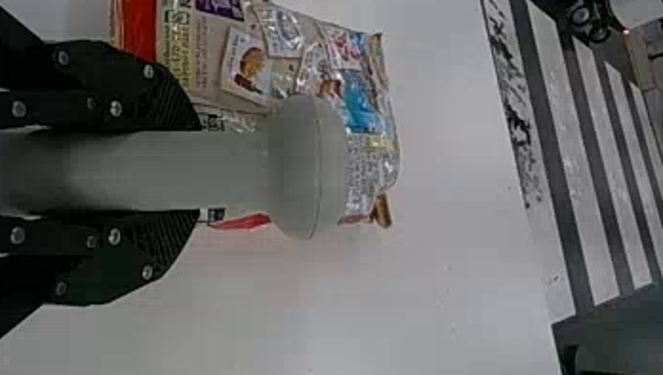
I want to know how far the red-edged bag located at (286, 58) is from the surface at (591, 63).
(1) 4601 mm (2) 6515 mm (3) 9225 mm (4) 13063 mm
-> 1
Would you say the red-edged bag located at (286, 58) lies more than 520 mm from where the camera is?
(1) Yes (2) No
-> 2
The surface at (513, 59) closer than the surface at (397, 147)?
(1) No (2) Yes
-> 1
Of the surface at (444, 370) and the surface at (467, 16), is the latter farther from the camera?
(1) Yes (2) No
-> 1
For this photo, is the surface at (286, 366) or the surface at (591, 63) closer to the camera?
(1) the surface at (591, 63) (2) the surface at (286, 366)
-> 2
